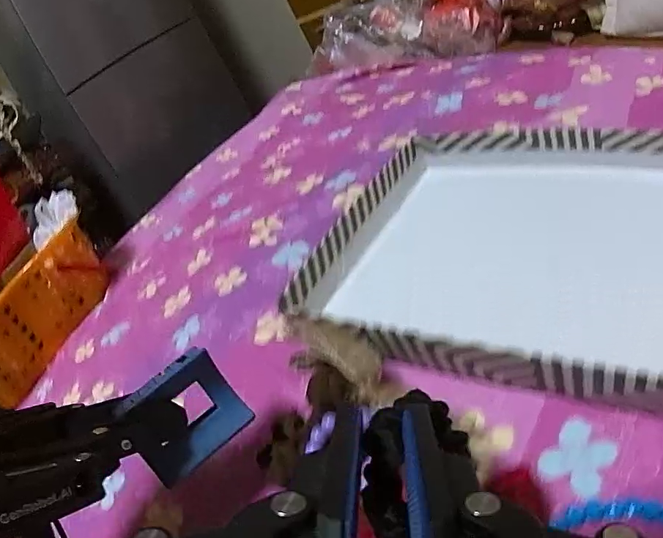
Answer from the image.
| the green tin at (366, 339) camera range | Green tin not visible |
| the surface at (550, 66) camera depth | 538 mm |
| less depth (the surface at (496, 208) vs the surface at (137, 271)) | The surface at (496, 208) |
